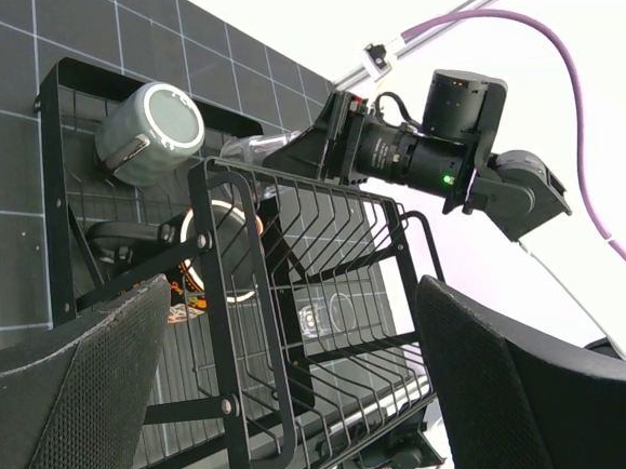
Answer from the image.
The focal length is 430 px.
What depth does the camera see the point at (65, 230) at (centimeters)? It's 36 cm away.
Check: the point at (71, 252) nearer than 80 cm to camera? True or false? True
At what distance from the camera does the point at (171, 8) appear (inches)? I'd estimate 26 in.
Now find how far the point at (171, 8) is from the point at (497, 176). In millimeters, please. 564 mm
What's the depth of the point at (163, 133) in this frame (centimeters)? Maybe 42 cm.
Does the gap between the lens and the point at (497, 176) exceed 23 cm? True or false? True
